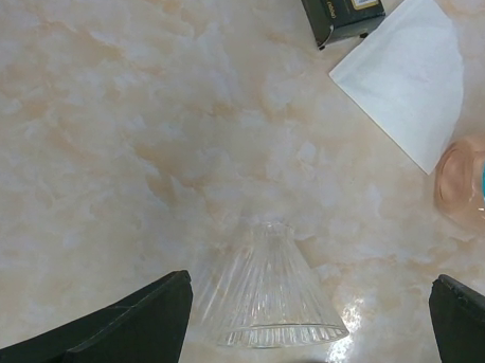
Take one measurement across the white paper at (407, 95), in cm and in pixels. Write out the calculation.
Actual size: about 9.8 cm
Edge pixels: (378, 125), (458, 45)
Size in the image = sqrt((458 - 378)^2 + (125 - 45)^2) = 113 px
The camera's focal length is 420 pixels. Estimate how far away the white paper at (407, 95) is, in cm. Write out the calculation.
Distance from the camera = focal length * actual size / size in the image = 420 * 9.8 / 113 = 36.4 cm
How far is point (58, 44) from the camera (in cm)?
28.3
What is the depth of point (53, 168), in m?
0.28
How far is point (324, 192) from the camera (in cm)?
33.0
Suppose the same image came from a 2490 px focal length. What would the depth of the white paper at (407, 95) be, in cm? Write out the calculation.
Distance from the camera = focal length * actual size / size in the image = 2490 * 9.8 / 113 = 215.9 cm
